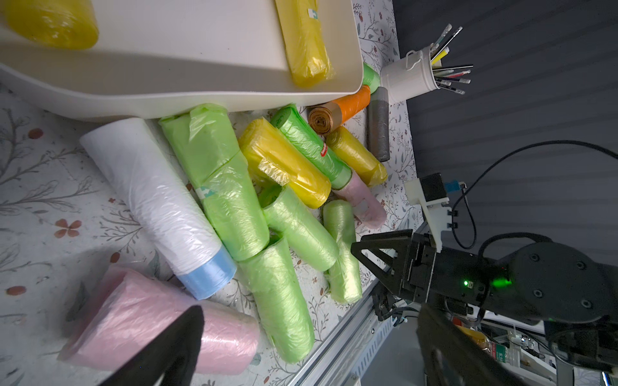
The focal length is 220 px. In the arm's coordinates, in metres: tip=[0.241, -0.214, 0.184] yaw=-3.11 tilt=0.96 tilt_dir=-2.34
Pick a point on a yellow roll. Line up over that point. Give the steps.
Yellow roll: at (277, 162)
Where the gripper would land: (202, 272)
Gap right in the picture: about 0.073 m
Gap up in the picture: about 0.102 m
Picture right, in the arm's axes = (cos(yaw), sin(yaw)) = (cos(-3.11), sin(-3.11)) = (-1.000, -0.032)
Picture up, in the arm's axes = (-sin(yaw), cos(yaw)) = (0.032, -1.000)
Move = gap right * picture right + gap up * picture up = 0.073 * (-1.000, -0.032) + 0.102 * (0.032, -1.000) = (-0.070, -0.104) m
New position = tip + move = (0.241, -0.214) + (-0.070, -0.104) = (0.171, -0.318) m
Length of the move = sqrt((-0.070)^2 + (-0.104)^2) = 0.125 m
Lined up before moving (within 0.02 m)? 0.125 >= 0.02, so no
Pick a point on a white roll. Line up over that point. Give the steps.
White roll: at (123, 149)
Where the gripper would land: (202, 272)
Gap right in the picture: about -0.058 m
Gap up in the picture: about 0.086 m
Picture right, in the arm's axes = (cos(yaw), sin(yaw)) = (cos(-3.11), sin(-3.11)) = (-1.000, -0.032)
Picture up, in the arm's axes = (-sin(yaw), cos(yaw)) = (0.032, -1.000)
Move = gap right * picture right + gap up * picture up = -0.058 * (-1.000, -0.032) + 0.086 * (0.032, -1.000) = (0.061, -0.084) m
New position = tip + move = (0.241, -0.214) + (0.061, -0.084) = (0.302, -0.298) m
Length of the move = sqrt(0.061^2 + (-0.084)^2) = 0.104 m
Lined up before moving (within 0.02 m)? 0.104 >= 0.02, so no
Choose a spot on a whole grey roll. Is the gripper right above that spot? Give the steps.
Whole grey roll: at (378, 145)
Where the gripper would land: (202, 272)
Gap right in the picture: about 0.338 m
Gap up in the picture: about 0.187 m
Picture right, in the arm's axes = (cos(yaw), sin(yaw)) = (cos(-3.11), sin(-3.11)) = (-1.000, -0.032)
Picture up, in the arm's axes = (-sin(yaw), cos(yaw)) = (0.032, -1.000)
Move = gap right * picture right + gap up * picture up = 0.338 * (-1.000, -0.032) + 0.187 * (0.032, -1.000) = (-0.332, -0.198) m
New position = tip + move = (0.241, -0.214) + (-0.332, -0.198) = (-0.091, -0.412) m
Length of the move = sqrt((-0.332)^2 + (-0.198)^2) = 0.387 m
Lined up (within 0.02 m)? 0.387 >= 0.02, so no
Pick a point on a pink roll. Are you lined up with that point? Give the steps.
Pink roll: at (370, 212)
Where the gripper would land: (202, 272)
Gap right in the picture: about 0.281 m
Gap up in the picture: about 0.056 m
Picture right, in the arm's axes = (cos(yaw), sin(yaw)) = (cos(-3.11), sin(-3.11)) = (-1.000, -0.032)
Picture up, in the arm's axes = (-sin(yaw), cos(yaw)) = (0.032, -1.000)
Move = gap right * picture right + gap up * picture up = 0.281 * (-1.000, -0.032) + 0.056 * (0.032, -1.000) = (-0.279, -0.065) m
New position = tip + move = (0.241, -0.214) + (-0.279, -0.065) = (-0.038, -0.279) m
Length of the move = sqrt((-0.279)^2 + (-0.065)^2) = 0.286 m
Lined up (within 0.02 m)? 0.286 >= 0.02, so no
